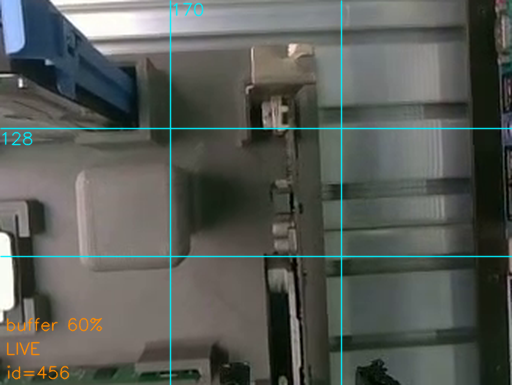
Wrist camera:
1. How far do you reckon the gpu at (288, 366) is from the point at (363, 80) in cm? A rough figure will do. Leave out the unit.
15
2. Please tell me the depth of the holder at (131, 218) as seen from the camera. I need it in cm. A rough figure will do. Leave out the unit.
16
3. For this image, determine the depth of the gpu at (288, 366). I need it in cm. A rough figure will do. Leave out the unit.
23
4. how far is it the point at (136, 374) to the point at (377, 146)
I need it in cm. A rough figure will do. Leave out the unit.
17
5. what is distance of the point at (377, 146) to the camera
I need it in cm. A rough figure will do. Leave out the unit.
31
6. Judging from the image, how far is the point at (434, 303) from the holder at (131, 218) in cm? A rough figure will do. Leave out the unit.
20
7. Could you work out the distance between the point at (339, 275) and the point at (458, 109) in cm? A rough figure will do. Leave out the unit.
11
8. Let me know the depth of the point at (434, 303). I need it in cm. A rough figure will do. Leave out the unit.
31
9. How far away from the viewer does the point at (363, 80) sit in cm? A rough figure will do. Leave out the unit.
31
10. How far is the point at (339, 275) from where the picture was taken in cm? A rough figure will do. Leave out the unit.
31
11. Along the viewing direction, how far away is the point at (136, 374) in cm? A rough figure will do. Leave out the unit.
29
